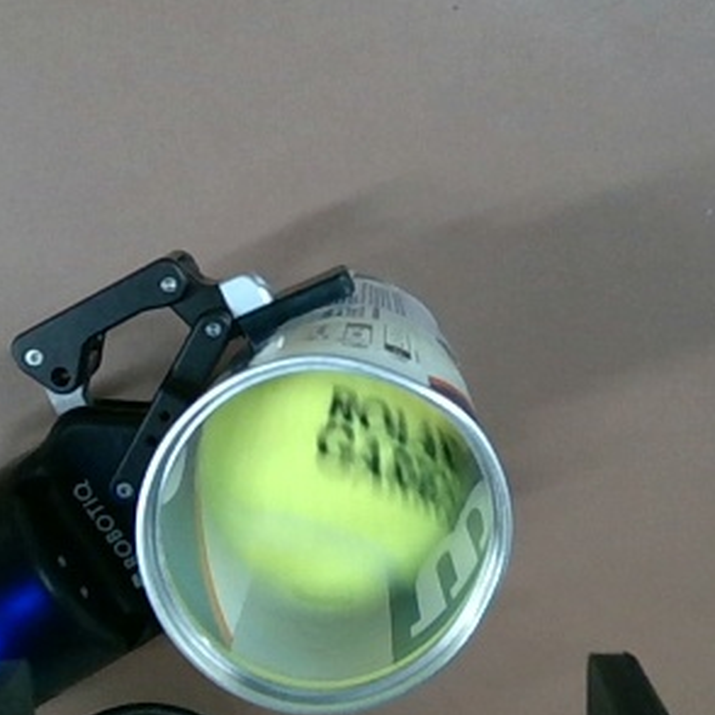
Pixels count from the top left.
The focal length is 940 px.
### Depth estimate for the upright can, please. [centimetres] Leave out the unit.
21.4

### Planning a pinch grasp on the upright can: how wide is it, in centimetres? Leave out the unit.
7.6

